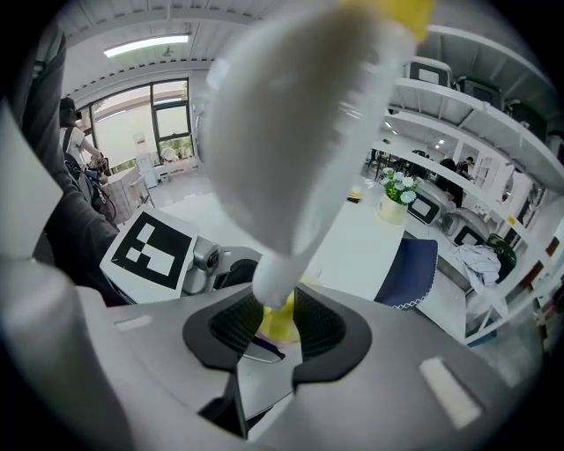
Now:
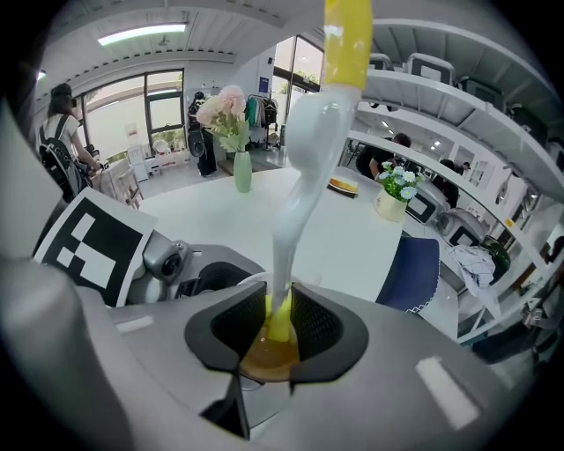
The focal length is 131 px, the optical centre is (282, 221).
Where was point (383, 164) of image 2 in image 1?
[385, 170]
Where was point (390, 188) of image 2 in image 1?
[391, 193]
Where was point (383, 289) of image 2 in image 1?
[382, 287]
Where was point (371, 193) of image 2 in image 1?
[374, 197]
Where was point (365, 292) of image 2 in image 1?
[366, 288]
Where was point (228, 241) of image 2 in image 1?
[245, 245]
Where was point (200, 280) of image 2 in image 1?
[231, 273]
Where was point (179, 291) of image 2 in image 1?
[214, 285]
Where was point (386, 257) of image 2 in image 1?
[387, 257]
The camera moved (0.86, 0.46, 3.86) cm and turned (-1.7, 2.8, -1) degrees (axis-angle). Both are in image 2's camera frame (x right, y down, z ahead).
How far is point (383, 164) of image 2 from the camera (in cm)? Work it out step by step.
Match in image 1: (385, 170)
Lens distortion: too large to triangulate
Depth by eye ≈ 39.2 cm
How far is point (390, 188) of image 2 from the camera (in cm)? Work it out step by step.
Match in image 1: (391, 193)
Lens distortion: too large to triangulate
Depth by eye ≈ 35.2 cm
